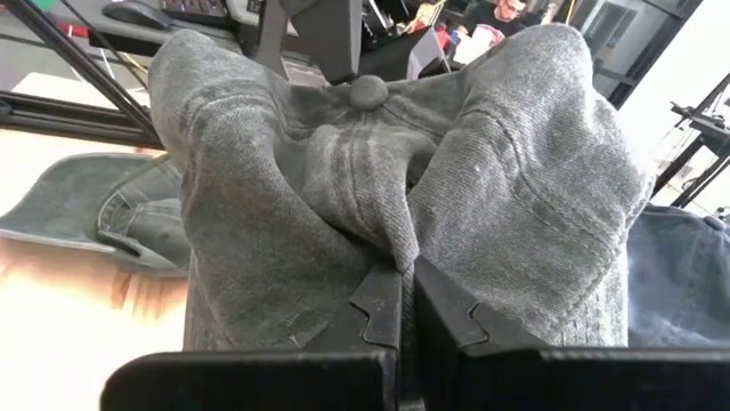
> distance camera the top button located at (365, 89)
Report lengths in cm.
13.6 centimeters
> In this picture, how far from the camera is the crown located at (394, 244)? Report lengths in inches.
3.8 inches
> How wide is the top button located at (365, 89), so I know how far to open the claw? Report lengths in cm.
1.4 centimeters
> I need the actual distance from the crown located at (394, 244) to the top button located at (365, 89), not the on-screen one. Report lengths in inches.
2.6 inches
